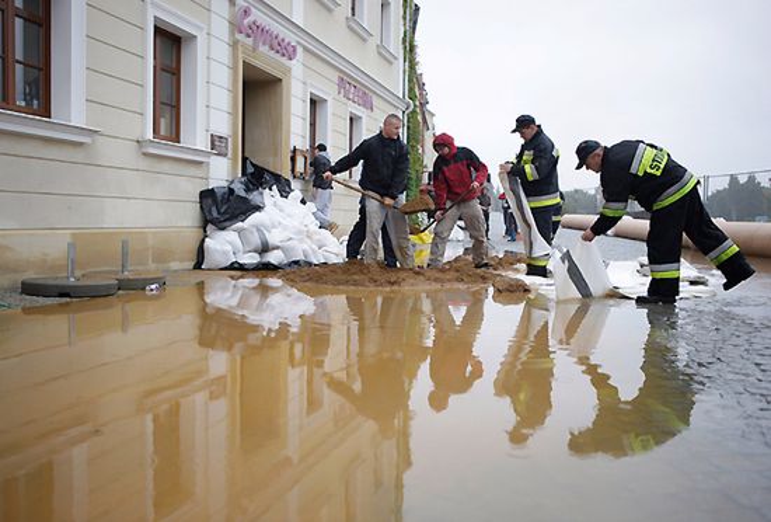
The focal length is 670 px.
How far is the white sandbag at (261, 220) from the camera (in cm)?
825.8
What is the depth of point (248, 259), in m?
8.027
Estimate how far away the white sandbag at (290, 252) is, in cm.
839.1
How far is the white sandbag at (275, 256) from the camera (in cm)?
816.4
